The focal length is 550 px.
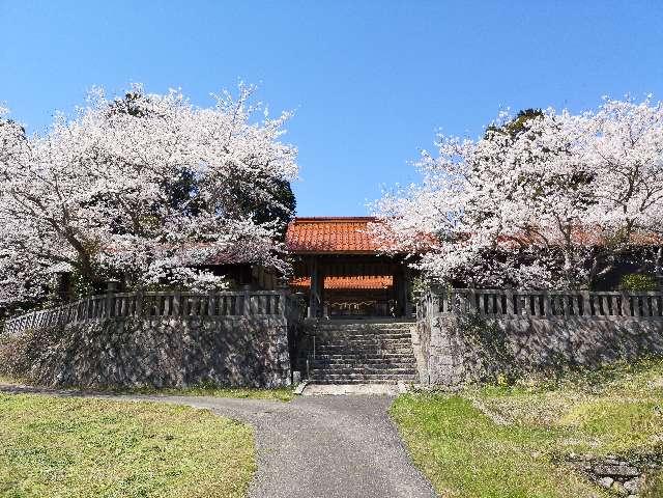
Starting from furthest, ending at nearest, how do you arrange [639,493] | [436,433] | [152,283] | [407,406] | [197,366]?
[152,283]
[197,366]
[407,406]
[436,433]
[639,493]

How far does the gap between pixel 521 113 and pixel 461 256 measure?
17494 millimetres

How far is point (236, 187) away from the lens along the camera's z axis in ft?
77.3

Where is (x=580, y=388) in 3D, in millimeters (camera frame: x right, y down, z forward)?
(7114, 3978, 15750)

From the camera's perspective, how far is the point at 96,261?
21.6 m

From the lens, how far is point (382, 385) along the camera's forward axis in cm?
1789

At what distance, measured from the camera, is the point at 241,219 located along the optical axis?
22.6m

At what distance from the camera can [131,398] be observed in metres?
16.1

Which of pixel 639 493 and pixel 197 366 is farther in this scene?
pixel 197 366

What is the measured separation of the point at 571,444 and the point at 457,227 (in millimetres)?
12745

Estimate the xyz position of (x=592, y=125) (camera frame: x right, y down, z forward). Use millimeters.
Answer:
(9277, -4408, 19641)

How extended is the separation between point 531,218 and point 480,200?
86.4 inches

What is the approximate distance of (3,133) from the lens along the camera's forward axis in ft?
65.6

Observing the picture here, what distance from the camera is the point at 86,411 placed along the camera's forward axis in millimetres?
13750

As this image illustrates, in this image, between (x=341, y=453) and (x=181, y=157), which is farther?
(x=181, y=157)

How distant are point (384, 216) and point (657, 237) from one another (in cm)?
1156

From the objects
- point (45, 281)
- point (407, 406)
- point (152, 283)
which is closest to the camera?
point (407, 406)

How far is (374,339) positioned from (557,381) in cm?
662

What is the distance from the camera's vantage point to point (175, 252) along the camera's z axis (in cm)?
2158

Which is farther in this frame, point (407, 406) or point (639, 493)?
point (407, 406)

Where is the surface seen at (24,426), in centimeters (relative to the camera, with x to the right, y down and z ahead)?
(-666, 385, 1196)

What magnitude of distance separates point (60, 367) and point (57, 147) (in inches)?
317

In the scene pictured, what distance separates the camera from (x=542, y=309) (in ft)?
61.6
